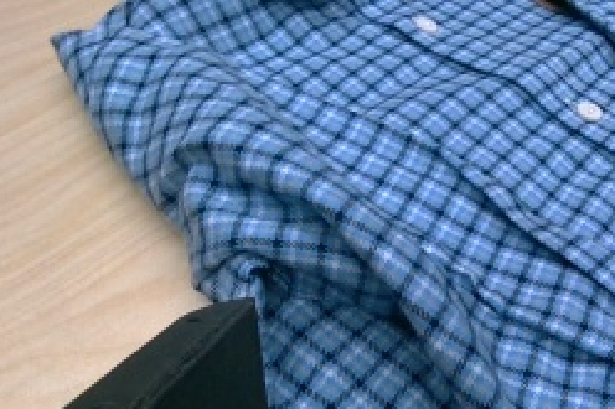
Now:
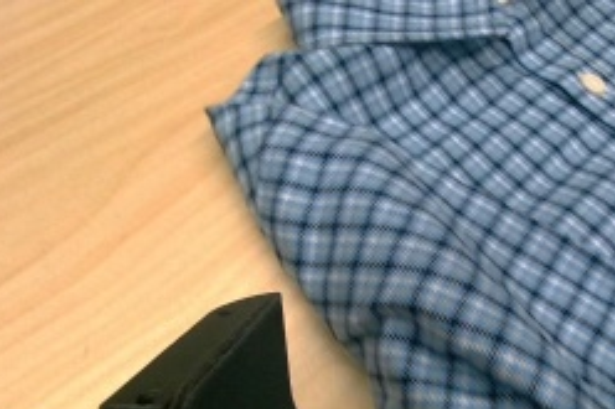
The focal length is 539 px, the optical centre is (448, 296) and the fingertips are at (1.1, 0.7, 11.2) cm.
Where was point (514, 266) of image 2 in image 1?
[333, 148]
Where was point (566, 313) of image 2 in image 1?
[381, 182]
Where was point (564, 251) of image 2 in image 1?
[381, 135]
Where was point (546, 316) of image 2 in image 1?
[361, 184]
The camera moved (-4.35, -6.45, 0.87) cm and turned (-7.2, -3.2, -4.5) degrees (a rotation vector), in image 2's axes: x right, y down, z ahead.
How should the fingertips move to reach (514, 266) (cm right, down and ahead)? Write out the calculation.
Match in image 1: (333, 148)
Lens distortion: small
With the camera's turn undone = (333, 148) rotated by (7.2, 3.2, 4.5) degrees = (375, 66)
Shift in y = 66 - 266 = -200 px
Pixels from centre = 66 - 296 = -230 px
Depth = (focal length × move down - pixels from centre × move ahead) / shift = (539 × (-6.45) - (-230) × 0.87) / (-200) = (-3476.55 - (-200.1)) / (-200) = -3276.45 / (-200) = 16.4 cm
Right of the camera = (x - centre x) × depth / focal length = (514 - 448) × 16.4 / 539 = 2.0 cm
Down from the camera = (y - centre y) × depth / focal length = (266 - 296) × 16.4 / 539 = -0.9 cm
From the fingertips = (right, down, depth) - fingertips = (2.0, -0.9, 16.4) - (1.1, 0.7, 11.2) = (0.9, -1.6, 5.2) cm
If I closed now, would that point be between the fingertips? no
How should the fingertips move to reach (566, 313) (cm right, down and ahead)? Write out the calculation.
Match in image 1: (381, 182)
Lens distortion: small
With the camera's turn undone = (381, 182) rotated by (7.2, 3.2, 4.5) degrees = (422, 106)
Shift in y = 106 - 313 = -207 px
Pixels from centre = 106 - 296 = -190 px
Depth = (focal length × move down - pixels from centre × move ahead) / shift = (539 × (-6.45) - (-190) × 0.87) / (-207) = (-3476.55 - (-165.3)) / (-207) = -3311.25 / (-207) = 16.0 cm
Right of the camera = (x - centre x) × depth / focal length = (566 - 448) × 16.0 / 539 = 3.5 cm
Down from the camera = (y - centre y) × depth / focal length = (313 - 296) × 16.0 / 539 = 0.5 cm
From the fingertips = (right, down, depth) - fingertips = (3.5, 0.5, 16.0) - (1.1, 0.7, 11.2) = (2.4, -0.2, 4.8) cm
If I closed now, would that point be between the fingertips? no
